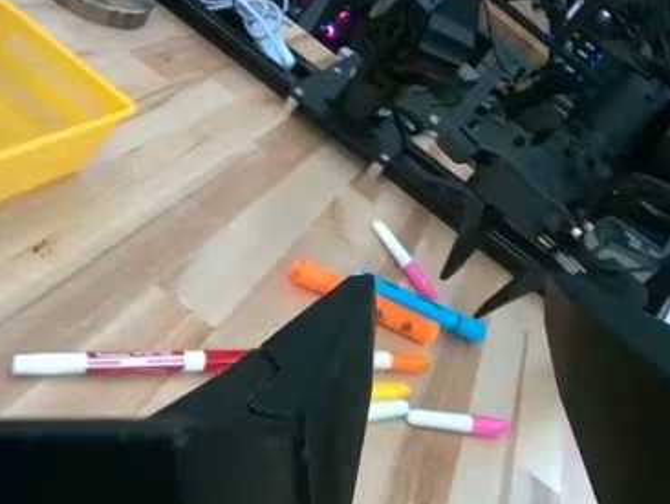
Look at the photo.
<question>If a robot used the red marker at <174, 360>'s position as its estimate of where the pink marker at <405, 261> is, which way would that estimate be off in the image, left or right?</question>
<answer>Left.</answer>
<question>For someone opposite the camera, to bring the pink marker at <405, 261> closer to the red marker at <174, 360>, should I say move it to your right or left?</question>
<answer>Right.</answer>
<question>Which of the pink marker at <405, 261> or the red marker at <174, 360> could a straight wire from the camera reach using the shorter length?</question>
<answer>The red marker.</answer>
